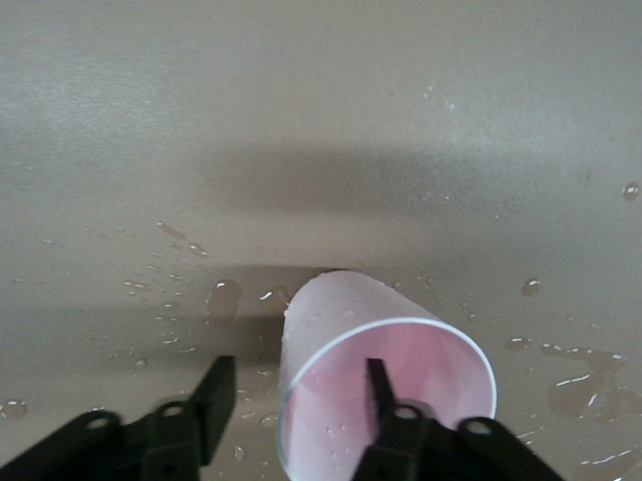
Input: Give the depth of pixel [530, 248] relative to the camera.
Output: Relative to the camera, pixel [530, 248] sits at a depth of 22.1 cm.
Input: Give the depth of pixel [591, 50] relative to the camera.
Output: Relative to the camera, pixel [591, 50] sits at a depth of 19.8 cm.
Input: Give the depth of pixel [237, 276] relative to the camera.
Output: Relative to the camera, pixel [237, 276] sits at a depth of 19.4 cm.
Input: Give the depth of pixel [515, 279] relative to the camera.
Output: Relative to the camera, pixel [515, 279] sits at a depth of 22.4 cm.
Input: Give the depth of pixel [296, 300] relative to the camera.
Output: Relative to the camera, pixel [296, 300] sits at a depth of 19.0 cm.
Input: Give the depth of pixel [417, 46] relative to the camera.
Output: Relative to the camera, pixel [417, 46] sits at a depth of 18.2 cm.
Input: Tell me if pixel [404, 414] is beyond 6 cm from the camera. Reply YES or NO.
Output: YES
